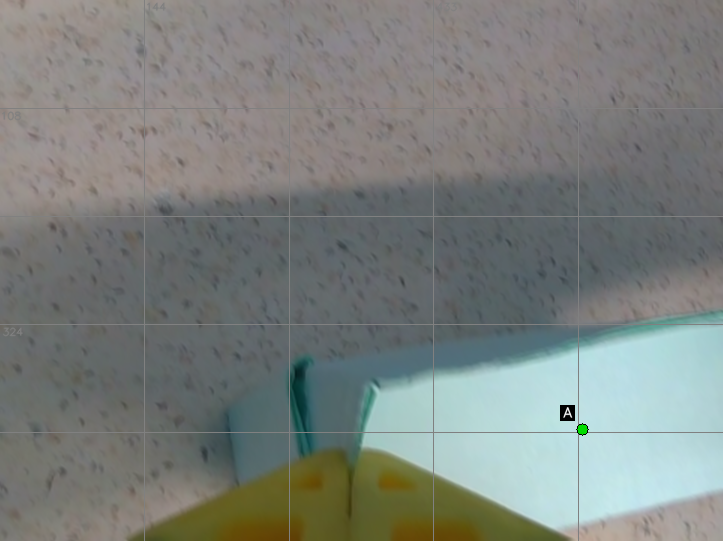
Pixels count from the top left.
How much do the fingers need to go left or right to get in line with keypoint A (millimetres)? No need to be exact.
Right: 50 millimeters.
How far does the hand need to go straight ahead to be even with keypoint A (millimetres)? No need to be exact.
29 millimeters.
